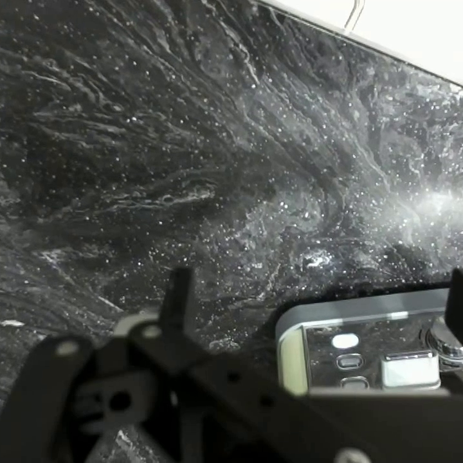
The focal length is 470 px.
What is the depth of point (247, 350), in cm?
37.8
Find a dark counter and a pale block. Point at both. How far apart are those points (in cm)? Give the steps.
Dark counter: pixel (105, 161), depth ≈ 29.3 cm
Pale block: pixel (410, 370), depth ≈ 27.6 cm
Offset in the image plane ≈ 22.1 cm
Depth offset = 29.3 - 27.6 = 1.7 cm
Straight-line distance = √(offset in the image plane² + depth offset²) = √(22.1² + 1.7²) = 22.2 cm
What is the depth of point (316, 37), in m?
0.25
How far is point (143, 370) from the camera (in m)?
0.11
